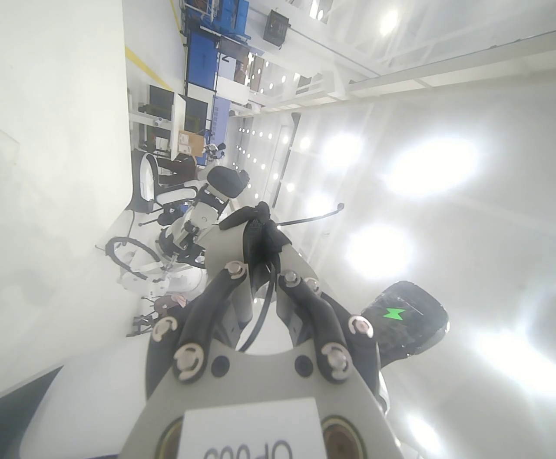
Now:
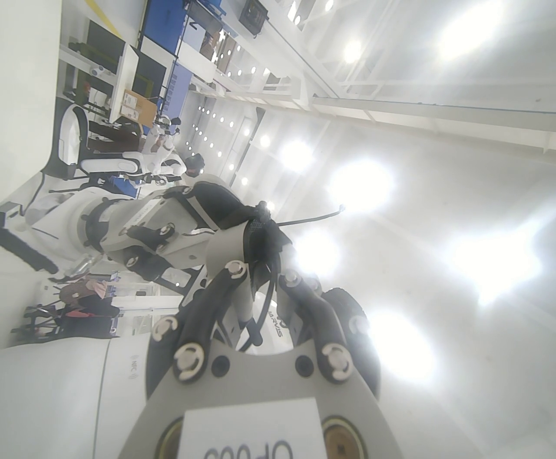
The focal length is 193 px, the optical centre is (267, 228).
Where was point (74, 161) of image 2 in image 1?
[152, 197]
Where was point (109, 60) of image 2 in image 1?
[165, 111]
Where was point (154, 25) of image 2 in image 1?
[194, 71]
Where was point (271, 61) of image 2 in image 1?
[300, 64]
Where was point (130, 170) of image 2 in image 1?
[191, 196]
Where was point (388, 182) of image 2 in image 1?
[464, 153]
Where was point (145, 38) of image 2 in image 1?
[189, 84]
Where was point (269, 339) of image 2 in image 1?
hidden
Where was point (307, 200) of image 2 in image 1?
[360, 193]
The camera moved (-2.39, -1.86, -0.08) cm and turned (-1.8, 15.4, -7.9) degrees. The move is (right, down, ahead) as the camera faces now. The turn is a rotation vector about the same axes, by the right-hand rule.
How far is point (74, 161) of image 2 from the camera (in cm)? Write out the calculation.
In image 1: (152, 197)
Lens distortion: small
With the camera's turn undone = (152, 197) rotated by (1.8, -15.4, 7.9) degrees = (72, 159)
Parallax in x = 72 - 74 = -2 px, too small to triangulate
Depth ≈ 174.5 cm
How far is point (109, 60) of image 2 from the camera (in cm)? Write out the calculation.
In image 1: (165, 111)
Lens distortion: small
With the camera's turn undone = (165, 111) rotated by (1.8, -15.4, 7.9) degrees = (105, 58)
Parallax in x = 105 - 109 = -4 px, too small to triangulate
Depth ≈ 222.3 cm
